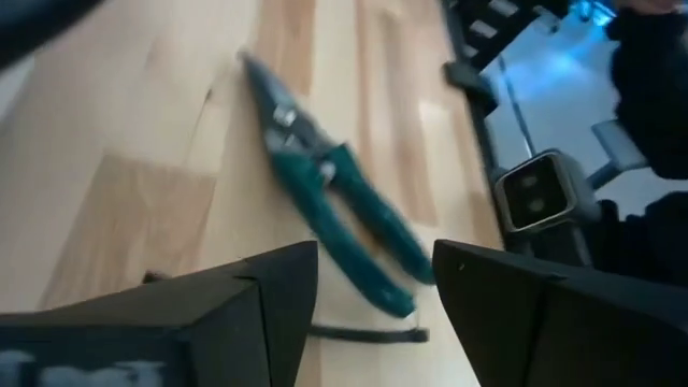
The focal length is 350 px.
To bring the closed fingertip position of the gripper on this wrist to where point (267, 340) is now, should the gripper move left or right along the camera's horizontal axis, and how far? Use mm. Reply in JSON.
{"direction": "left", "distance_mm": 23}

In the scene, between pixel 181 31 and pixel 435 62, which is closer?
pixel 181 31

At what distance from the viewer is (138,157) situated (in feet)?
0.501

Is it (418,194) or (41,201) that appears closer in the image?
(41,201)

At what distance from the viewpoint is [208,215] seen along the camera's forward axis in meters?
0.156

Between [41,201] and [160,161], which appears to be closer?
[41,201]

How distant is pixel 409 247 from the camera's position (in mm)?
181

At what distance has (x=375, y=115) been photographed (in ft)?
0.795

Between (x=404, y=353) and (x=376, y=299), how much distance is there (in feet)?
0.126

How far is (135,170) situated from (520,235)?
22.3 cm

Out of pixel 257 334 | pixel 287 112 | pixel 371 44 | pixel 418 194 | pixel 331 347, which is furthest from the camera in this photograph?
pixel 371 44

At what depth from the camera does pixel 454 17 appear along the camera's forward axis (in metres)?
0.382

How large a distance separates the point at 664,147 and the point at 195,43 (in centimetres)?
65.7

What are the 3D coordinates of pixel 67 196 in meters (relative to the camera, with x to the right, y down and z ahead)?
(-0.108, 0.000, 0.133)

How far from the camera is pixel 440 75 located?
1.013 ft

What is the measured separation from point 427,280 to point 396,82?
0.522 feet

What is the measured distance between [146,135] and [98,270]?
6.4 centimetres

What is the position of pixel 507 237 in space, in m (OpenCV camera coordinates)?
(0.109, 0.027, 0.234)

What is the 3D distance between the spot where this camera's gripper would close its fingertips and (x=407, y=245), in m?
0.075

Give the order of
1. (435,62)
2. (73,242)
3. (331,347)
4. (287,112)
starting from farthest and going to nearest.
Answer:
(435,62)
(287,112)
(331,347)
(73,242)

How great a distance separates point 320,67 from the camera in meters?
0.239

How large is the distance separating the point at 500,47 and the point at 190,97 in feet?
1.887

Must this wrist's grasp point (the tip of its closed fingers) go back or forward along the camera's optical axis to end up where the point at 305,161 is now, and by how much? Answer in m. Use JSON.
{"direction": "forward", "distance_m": 0.058}

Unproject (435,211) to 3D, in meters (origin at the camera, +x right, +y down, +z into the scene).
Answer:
(0.058, 0.009, 0.225)

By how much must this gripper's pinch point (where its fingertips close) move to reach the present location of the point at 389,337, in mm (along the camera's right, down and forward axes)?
(11, 48, 57)

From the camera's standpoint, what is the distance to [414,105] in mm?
268

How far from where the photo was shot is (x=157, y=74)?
0.578 feet
